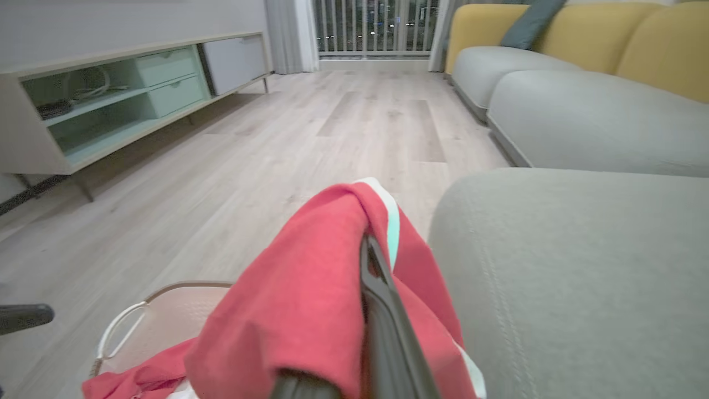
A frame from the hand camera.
The photo places the seat at 581,266 at a depth of 0.29 metres.
Given the point at 294,29 and the point at 64,18, the farther one from the lens is the point at 294,29.
Comparing how far the point at 458,96 and the low pale cabinet at 111,94 are from the camera, the farther is the point at 458,96.
Of the point at 381,38 and the point at 70,253, the one nearer the lens is the point at 70,253.
